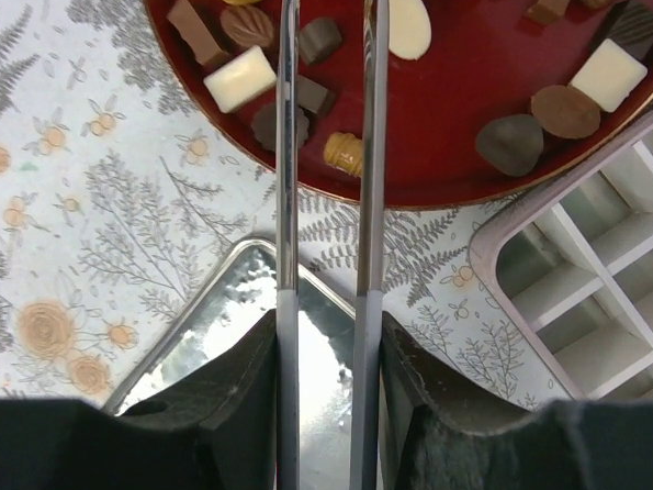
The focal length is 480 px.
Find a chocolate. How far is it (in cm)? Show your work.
Pixel: (318, 37)
Opposite edges: (307, 24), (328, 55)
Apparent size = √((328 − 307)² + (55 − 24)²) = 37 px
Physical size ≈ 1.9 cm
Depth = focal length × physical size / apparent size = 480 × 1.9 / 37 = 24.6 cm
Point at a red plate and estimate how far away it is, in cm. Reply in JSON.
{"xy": [496, 56], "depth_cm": 25.9}
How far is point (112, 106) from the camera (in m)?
0.289
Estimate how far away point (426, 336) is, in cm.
29.1
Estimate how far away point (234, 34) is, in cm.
25.7
